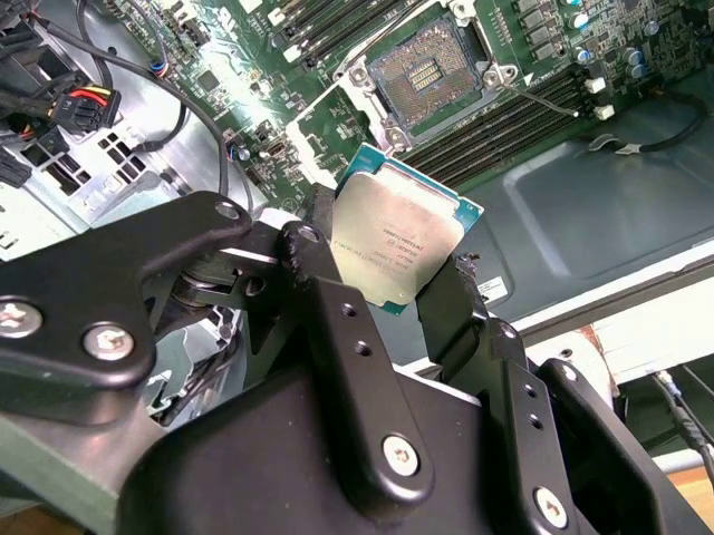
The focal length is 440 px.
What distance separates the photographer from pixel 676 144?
9.86 inches

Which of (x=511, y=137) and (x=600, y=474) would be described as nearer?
(x=600, y=474)

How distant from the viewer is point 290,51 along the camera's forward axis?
0.26 m

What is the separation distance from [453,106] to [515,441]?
258 millimetres

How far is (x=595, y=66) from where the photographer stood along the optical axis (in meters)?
0.27

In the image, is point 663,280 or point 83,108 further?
point 83,108

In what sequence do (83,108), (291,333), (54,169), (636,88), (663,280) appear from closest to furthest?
(291,333) → (663,280) → (83,108) → (54,169) → (636,88)

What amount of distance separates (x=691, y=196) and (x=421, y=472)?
232 mm

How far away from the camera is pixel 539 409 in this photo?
90 mm

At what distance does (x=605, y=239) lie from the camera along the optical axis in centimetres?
23.0

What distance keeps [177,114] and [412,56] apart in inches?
6.60

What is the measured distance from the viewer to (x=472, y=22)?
0.862ft

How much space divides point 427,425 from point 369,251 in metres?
0.08

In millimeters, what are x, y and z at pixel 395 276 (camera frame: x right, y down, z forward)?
(14, 4, 152)

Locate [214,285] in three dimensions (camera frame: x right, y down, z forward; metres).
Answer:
(-0.034, 0.005, 0.107)

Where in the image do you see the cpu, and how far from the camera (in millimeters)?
(396, 239), 145 millimeters

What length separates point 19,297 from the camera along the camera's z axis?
0.06 metres

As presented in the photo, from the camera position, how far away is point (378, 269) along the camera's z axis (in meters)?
0.15
